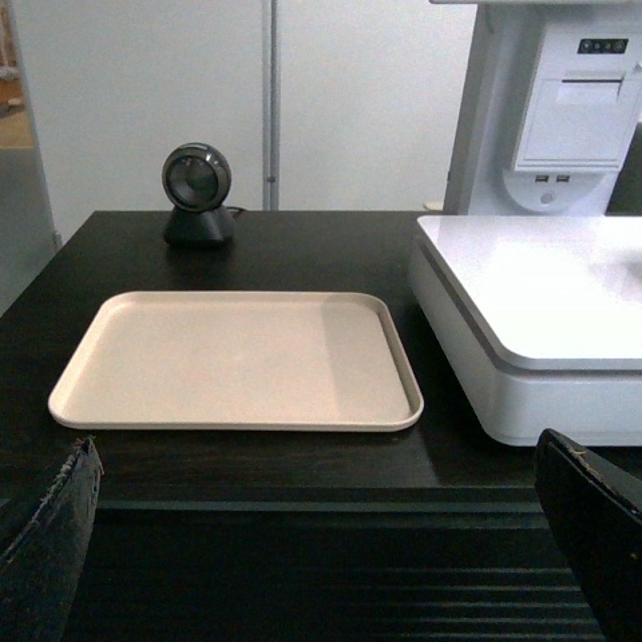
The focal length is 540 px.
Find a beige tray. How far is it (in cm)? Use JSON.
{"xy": [163, 360], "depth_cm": 50.0}
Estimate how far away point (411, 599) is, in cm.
41.4
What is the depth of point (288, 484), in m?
0.375
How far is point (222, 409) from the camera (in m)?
0.439
